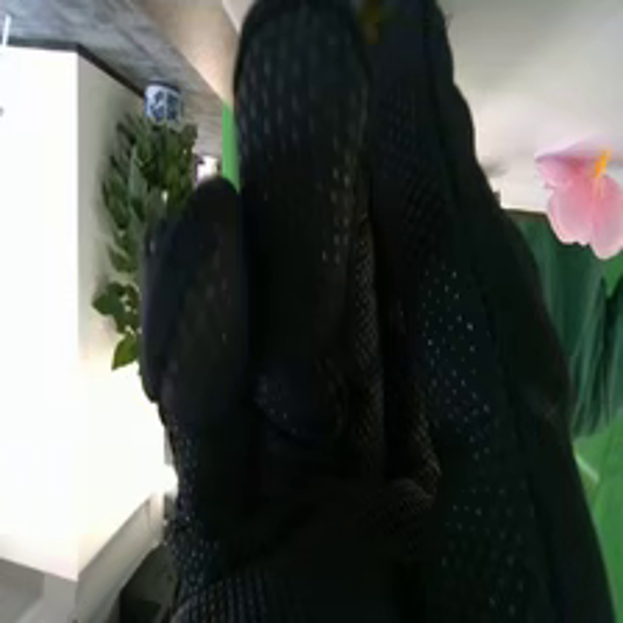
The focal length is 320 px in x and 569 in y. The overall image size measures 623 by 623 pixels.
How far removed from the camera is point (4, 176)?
198.8 cm

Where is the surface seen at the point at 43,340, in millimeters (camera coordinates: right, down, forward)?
(-1774, 114, 2034)

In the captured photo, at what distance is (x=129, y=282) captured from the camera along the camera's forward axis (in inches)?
92.86

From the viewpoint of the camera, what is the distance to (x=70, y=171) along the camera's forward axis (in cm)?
198.2

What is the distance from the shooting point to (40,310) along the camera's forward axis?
2024 mm

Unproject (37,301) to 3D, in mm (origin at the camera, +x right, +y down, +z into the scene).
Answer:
(-1799, -29, 2021)

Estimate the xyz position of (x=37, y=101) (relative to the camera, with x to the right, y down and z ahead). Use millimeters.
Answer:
(-1747, -739, 1966)

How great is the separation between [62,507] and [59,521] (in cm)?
5.9

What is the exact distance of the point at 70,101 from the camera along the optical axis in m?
1.962

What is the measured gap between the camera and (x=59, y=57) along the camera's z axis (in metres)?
1.951

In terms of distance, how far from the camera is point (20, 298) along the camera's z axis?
202.3 cm

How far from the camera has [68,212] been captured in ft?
6.542

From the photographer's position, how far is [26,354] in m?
2.040

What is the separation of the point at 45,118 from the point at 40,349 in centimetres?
83.4
